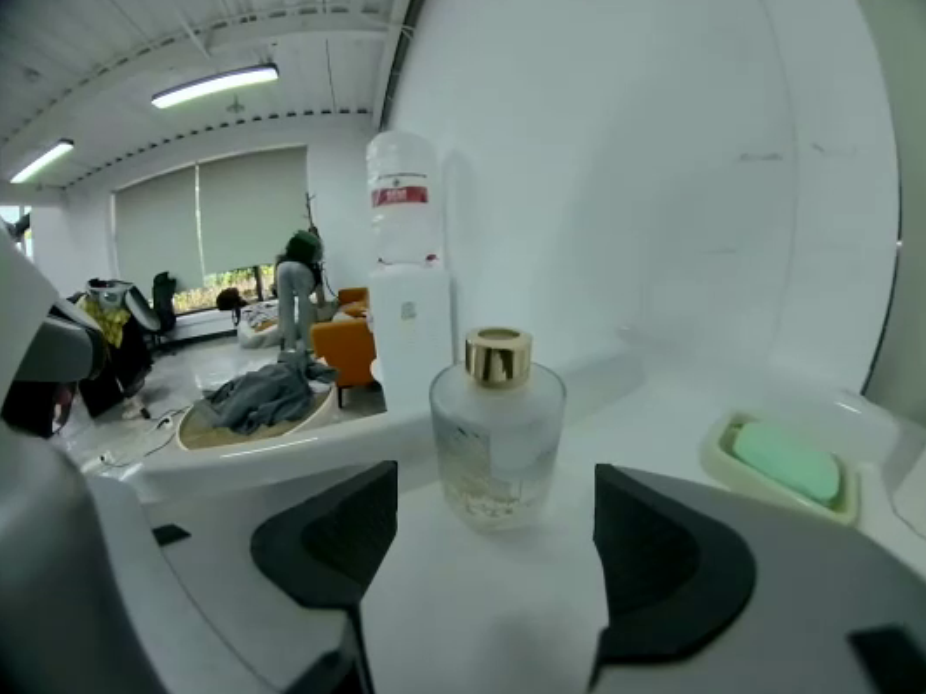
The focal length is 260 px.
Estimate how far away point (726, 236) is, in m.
0.20
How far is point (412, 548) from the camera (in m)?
0.11
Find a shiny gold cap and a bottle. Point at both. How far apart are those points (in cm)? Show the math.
Shiny gold cap: at (497, 354), depth ≈ 11.4 cm
Bottle: at (497, 407), depth ≈ 11.3 cm
Difference in the image plane ≈ 2.3 cm
Depth difference = 11.4 − 11.3 = 0.1 cm
Distance = √(difference in the image plane² + depth difference²) = √(2.3² + 0.1²) = 2.3 cm
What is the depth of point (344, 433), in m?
0.16
